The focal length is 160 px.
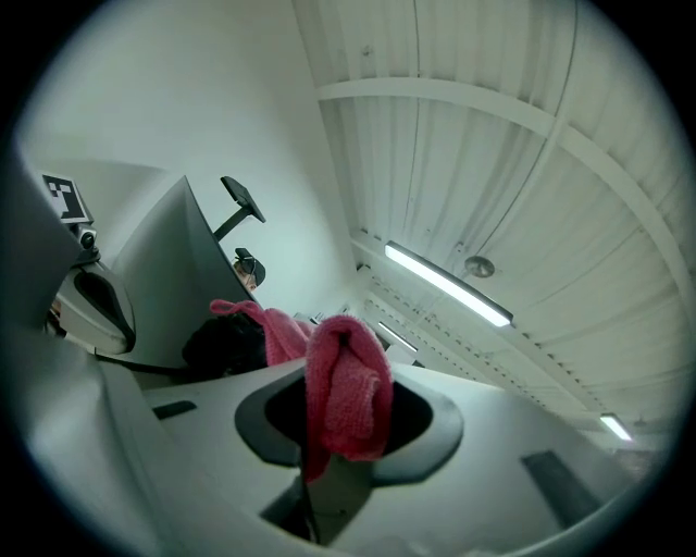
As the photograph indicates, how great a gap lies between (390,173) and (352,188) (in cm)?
57.2

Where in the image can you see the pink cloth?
(346, 397)

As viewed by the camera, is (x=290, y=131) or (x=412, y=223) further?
(x=412, y=223)

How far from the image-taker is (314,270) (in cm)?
208.4

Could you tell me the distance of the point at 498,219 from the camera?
848 mm

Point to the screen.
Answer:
(163, 293)

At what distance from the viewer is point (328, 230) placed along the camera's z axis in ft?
6.092

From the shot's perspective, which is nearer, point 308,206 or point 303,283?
point 308,206

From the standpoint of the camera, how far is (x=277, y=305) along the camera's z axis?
1886 mm

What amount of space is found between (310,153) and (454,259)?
1.571 meters

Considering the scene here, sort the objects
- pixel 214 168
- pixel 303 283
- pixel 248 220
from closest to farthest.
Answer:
pixel 214 168
pixel 248 220
pixel 303 283

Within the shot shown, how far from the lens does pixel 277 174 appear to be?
104.5cm

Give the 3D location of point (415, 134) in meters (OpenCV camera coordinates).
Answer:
(0.432, -0.930, 0.831)

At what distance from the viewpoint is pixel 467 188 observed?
88.0 cm

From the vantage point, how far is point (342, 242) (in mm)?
2185

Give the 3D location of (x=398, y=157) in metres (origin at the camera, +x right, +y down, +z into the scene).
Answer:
(0.369, -0.905, 1.055)

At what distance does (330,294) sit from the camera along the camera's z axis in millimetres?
2793

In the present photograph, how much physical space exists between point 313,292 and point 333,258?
1.868 ft

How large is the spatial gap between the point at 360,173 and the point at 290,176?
0.679 meters
